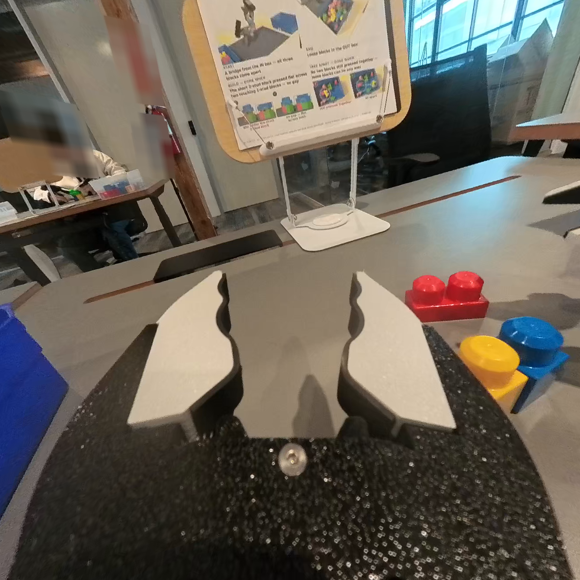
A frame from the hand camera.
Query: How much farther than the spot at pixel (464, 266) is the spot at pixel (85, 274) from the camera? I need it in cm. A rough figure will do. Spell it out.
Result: twenty-six centimetres
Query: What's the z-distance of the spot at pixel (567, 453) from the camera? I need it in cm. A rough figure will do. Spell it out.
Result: fourteen centimetres
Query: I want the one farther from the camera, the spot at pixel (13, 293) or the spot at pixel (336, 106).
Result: the spot at pixel (13, 293)
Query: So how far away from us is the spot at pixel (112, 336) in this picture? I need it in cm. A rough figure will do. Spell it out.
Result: thirty-three centimetres
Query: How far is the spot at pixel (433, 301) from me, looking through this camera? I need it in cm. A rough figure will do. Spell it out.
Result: twenty-three centimetres
